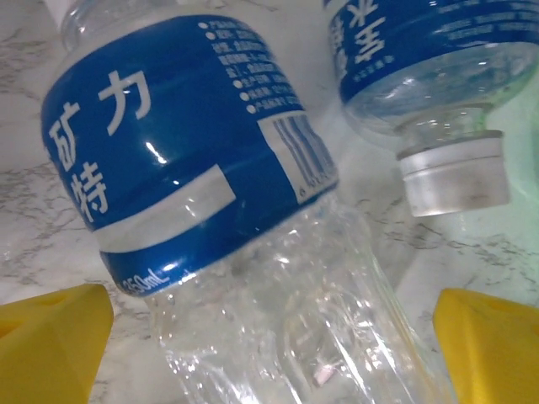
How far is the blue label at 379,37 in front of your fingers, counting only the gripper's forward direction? 4.1 cm
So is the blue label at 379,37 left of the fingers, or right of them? right
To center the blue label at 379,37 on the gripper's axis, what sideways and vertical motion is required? 3.1 cm to the right / 6.7 cm up
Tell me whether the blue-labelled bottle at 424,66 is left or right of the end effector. right
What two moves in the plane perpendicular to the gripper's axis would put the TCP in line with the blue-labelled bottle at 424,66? 4.2 cm to the right / 6.0 cm up
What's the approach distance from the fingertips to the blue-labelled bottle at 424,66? 3.0 cm
